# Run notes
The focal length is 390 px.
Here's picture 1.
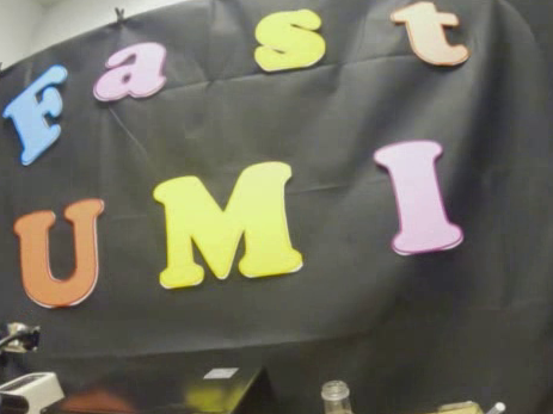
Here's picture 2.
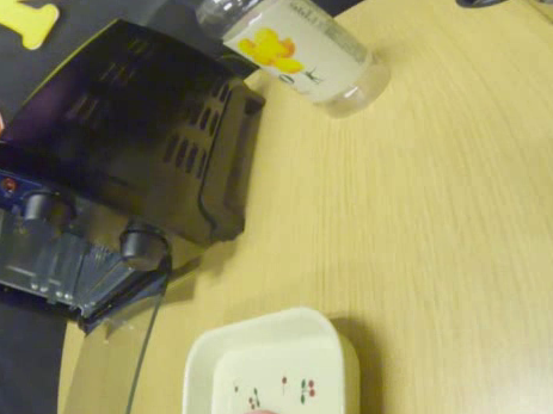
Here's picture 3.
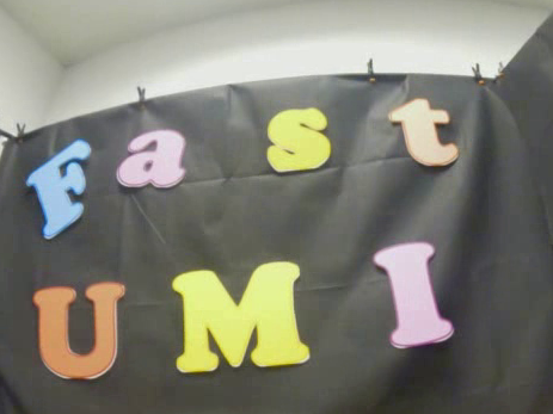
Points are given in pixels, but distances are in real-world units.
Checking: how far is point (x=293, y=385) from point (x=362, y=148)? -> approximately 30.7 in
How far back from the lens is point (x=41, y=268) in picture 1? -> approximately 36.5 in
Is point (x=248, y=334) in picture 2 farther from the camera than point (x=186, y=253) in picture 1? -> no
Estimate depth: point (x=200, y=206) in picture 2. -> approximately 9.3 in
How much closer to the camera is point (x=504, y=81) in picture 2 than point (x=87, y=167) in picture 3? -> 41.0 in
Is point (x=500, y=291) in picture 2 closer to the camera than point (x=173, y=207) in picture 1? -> yes
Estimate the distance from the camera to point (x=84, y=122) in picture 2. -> approximately 8.1 in
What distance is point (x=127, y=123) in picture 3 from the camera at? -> approximately 50.1 in
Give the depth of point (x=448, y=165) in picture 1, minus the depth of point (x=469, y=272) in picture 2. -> 27.8 in
